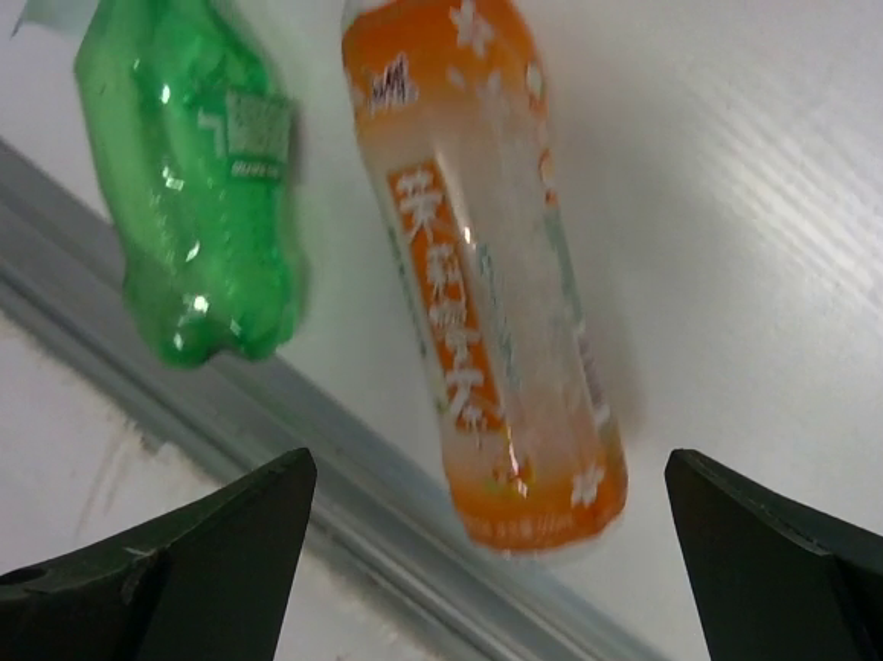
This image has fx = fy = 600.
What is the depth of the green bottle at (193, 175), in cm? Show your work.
Real size ≈ 6.3 cm
Edge pixels: (104, 195), (288, 156)
Apparent size = √((288 − 104)² + (195 − 156)²) = 188 px
Distance from the camera = focal length × real size ÷ apparent size = 600 × 6.3 ÷ 188 = 20.1 cm
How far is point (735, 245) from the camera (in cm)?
20.5
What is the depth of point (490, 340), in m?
0.174
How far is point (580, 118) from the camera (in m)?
0.205
